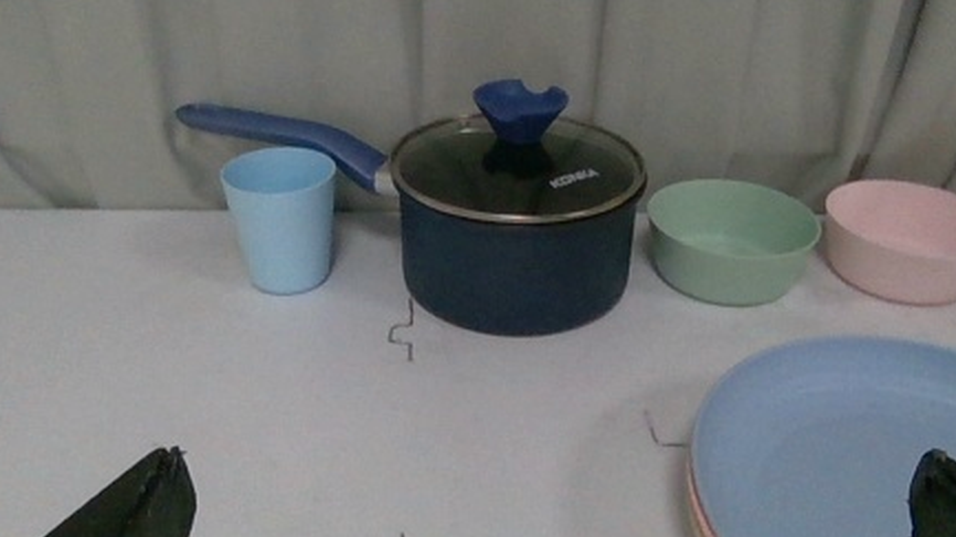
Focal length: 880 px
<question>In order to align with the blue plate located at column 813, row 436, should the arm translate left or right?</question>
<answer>right</answer>
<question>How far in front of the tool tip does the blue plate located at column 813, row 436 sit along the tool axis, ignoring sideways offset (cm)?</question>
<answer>28.7 centimetres</answer>
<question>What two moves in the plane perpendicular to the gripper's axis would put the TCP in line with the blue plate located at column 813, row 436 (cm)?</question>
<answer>right: 18.6 centimetres / down: 24.4 centimetres</answer>
